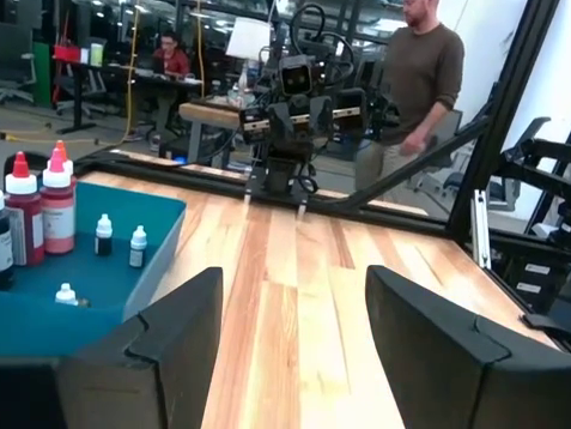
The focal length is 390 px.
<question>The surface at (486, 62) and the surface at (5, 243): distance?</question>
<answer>4.308 meters.</answer>
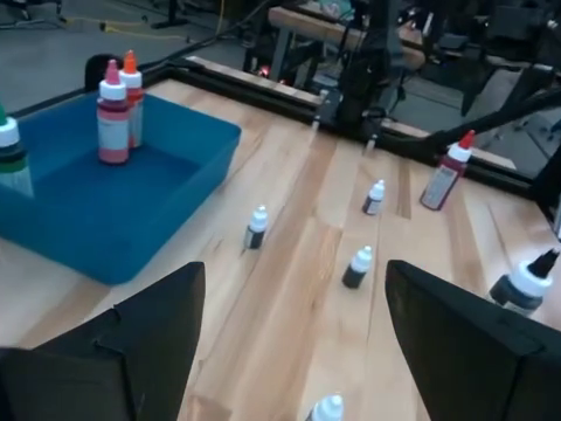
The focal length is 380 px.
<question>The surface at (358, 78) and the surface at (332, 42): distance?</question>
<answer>1.368 meters.</answer>
